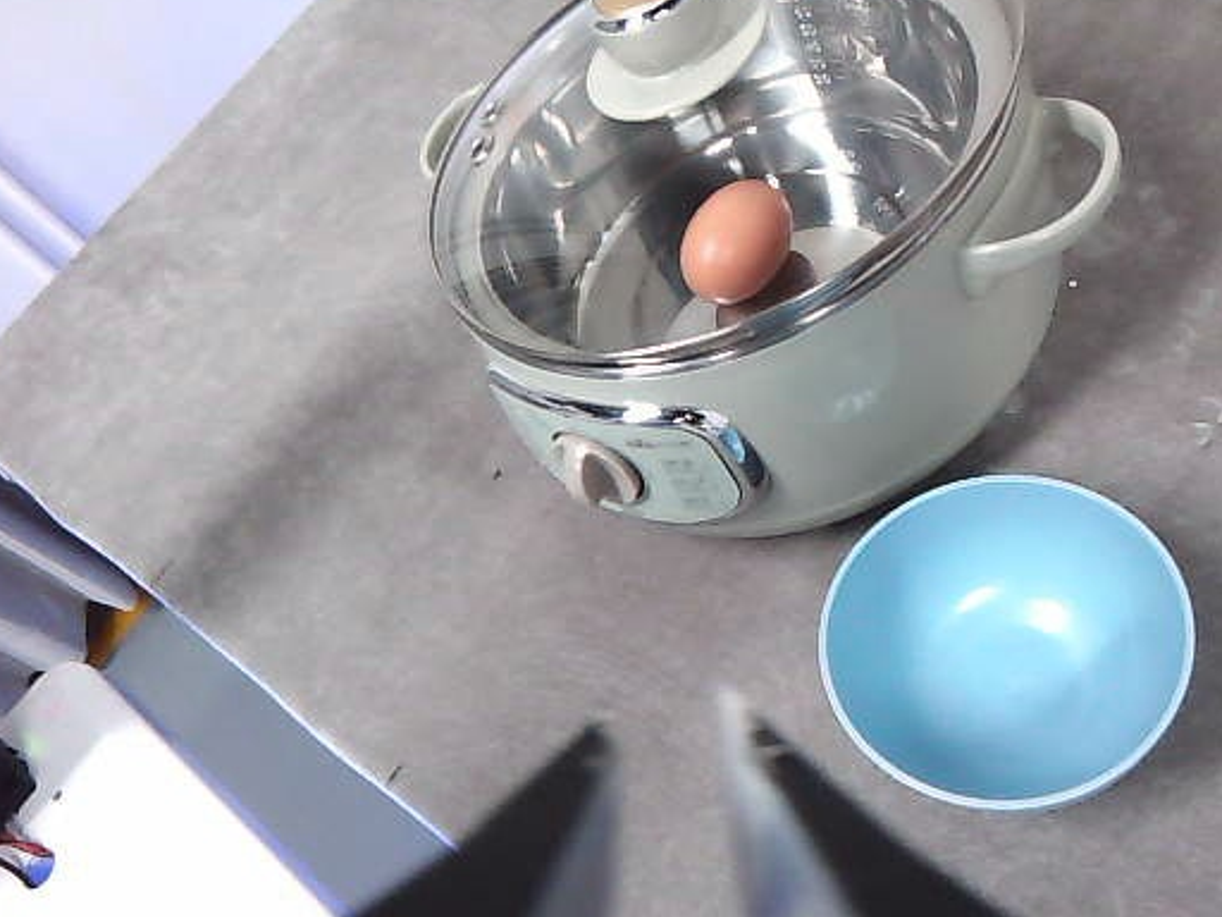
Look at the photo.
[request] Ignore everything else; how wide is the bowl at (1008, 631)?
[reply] 12 centimetres
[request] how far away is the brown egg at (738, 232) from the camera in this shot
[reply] 45 centimetres
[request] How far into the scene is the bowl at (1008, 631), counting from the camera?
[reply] 40 centimetres
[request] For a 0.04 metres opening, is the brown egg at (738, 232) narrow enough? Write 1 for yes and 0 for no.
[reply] 0
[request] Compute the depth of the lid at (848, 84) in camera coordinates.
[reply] 47 centimetres
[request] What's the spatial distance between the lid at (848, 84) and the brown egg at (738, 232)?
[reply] 9 centimetres
